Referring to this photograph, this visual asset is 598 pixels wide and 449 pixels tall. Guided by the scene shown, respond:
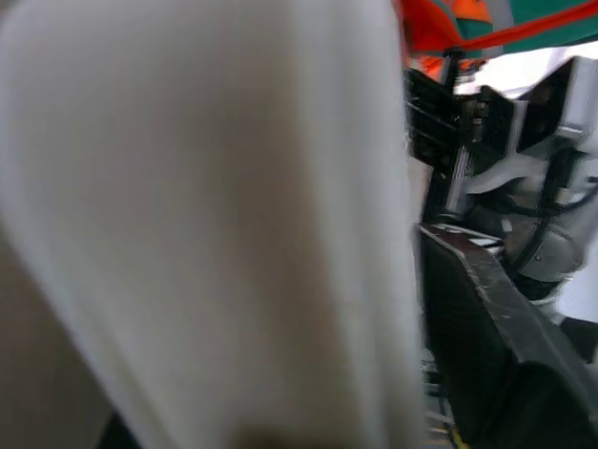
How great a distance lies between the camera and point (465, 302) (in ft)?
0.20

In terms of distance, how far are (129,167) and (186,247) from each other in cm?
1.9

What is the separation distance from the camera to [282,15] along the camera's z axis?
65mm

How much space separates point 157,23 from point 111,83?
14 mm

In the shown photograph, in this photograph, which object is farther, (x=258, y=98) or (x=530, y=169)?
(x=530, y=169)

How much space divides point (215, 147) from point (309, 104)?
0.02 m

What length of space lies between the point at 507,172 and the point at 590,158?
3.8 cm

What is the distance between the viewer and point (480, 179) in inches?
8.39

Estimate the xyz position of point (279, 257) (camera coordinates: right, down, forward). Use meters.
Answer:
(-0.003, 0.005, 0.061)

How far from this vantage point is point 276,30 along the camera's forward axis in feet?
0.21

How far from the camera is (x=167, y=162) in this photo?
66 millimetres

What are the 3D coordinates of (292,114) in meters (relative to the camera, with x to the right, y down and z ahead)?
(-0.001, -0.018, 0.062)

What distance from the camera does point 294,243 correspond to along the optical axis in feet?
0.20

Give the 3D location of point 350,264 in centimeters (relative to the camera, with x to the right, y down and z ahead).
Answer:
(0.8, 0.6, 6.0)

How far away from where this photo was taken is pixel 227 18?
66 millimetres

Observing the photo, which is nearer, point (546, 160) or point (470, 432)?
point (470, 432)

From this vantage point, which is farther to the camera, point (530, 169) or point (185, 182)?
point (530, 169)

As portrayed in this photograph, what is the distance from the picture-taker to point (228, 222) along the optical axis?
0.06 m

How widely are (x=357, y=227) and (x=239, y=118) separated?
2.6cm

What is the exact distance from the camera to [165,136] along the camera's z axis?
66mm

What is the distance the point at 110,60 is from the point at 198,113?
2.4 cm
